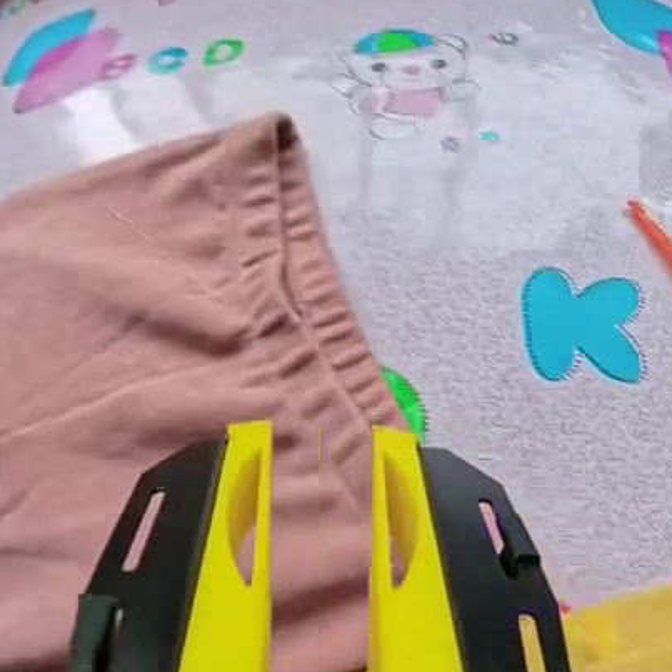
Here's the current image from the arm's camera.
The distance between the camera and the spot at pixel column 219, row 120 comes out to 63 centimetres.
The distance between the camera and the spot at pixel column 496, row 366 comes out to 46 centimetres.
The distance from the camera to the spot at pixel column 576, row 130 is 55 centimetres.
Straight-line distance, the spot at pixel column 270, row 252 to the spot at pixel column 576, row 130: 42 centimetres.
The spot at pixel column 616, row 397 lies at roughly 44 centimetres from the camera.
